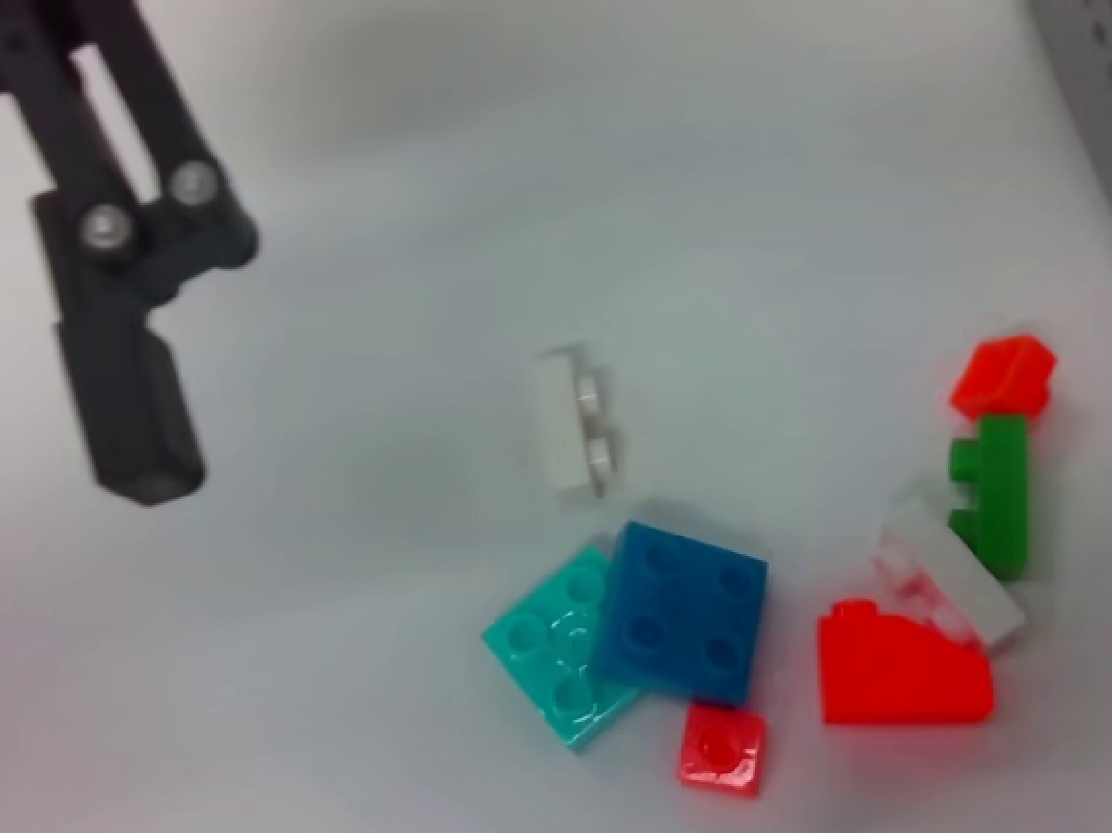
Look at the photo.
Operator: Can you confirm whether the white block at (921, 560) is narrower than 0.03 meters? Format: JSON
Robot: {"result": true}
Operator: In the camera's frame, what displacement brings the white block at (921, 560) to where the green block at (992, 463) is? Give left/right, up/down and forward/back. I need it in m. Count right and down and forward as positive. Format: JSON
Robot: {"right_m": 0.015, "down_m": -0.020, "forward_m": 0.004}
